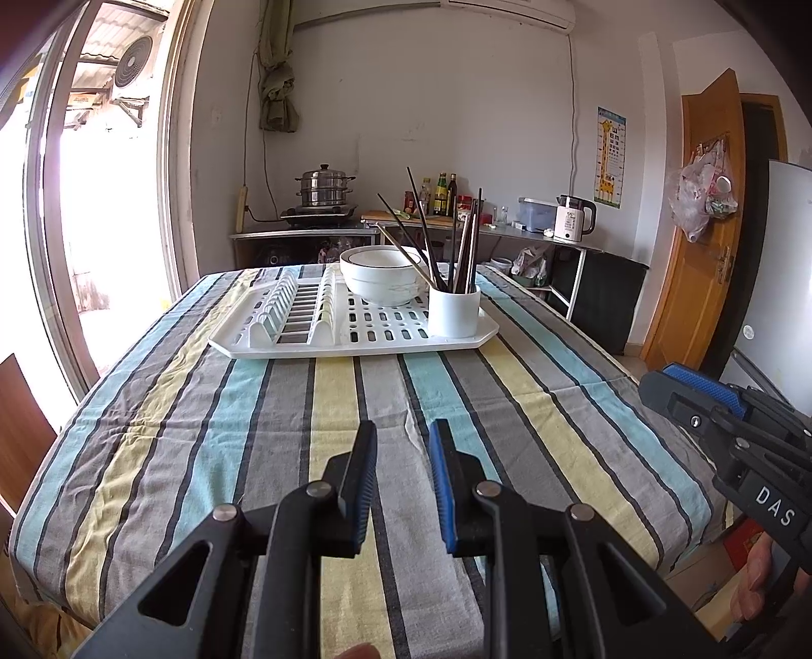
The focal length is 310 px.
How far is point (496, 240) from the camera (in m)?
1.744
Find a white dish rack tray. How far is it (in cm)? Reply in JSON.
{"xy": [289, 317], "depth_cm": 44.7}
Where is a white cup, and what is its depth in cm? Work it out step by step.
Pixel: (452, 312)
Endpoints: (429, 312), (478, 312)
Size in pixels = 478 - 429 = 49 px
Real size ≈ 6.4 cm
Depth = focal length * real size / size in pixels = 310 * 6.4 / 49 = 40.5 cm
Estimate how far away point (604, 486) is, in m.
0.207
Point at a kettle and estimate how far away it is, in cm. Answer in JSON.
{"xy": [571, 214], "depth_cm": 123.6}
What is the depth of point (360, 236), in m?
1.393
